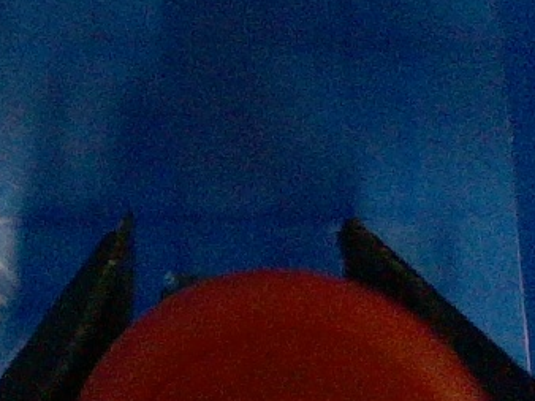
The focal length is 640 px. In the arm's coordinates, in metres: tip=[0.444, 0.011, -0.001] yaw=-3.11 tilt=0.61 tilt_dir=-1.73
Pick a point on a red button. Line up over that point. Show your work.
Red button: pixel (288, 378)
Going straight down, the gripper lands at: (232, 258)
Gap right in the image ≈ -0.003 m
Gap up in the image ≈ -0.005 m
Image right, in the arm's axes = (cos(yaw), sin(yaw)) = (cos(-3.11), sin(-3.11)) = (-1.000, -0.032)
Image up, in the arm's axes = (-sin(yaw), cos(yaw)) = (0.032, -1.000)
Move = gap right × image right + gap up × image up = -0.003 × (-1.000, -0.032) + (-0.005) × (0.032, -1.000) = (0.003, 0.005) m
Target = tip + move = (0.444, 0.011) + (0.003, 0.005) = (0.447, 0.016) m
Length of the move = √(0.003² + 0.005²) = 0.006 m
Already lined up (within 0.02 m)? 0.006 < 0.02, so yes
